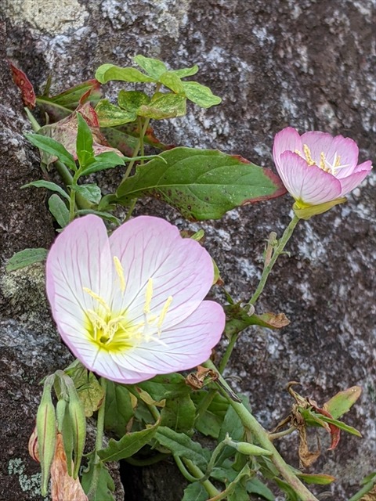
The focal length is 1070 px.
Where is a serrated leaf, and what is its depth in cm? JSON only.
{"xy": [201, 182], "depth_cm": 35.7}
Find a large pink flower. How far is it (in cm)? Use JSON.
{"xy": [133, 298], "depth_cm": 33.0}
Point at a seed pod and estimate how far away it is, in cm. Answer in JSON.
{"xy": [46, 433], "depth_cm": 29.4}
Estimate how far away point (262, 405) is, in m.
0.404
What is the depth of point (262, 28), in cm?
44.7
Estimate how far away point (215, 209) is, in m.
0.354
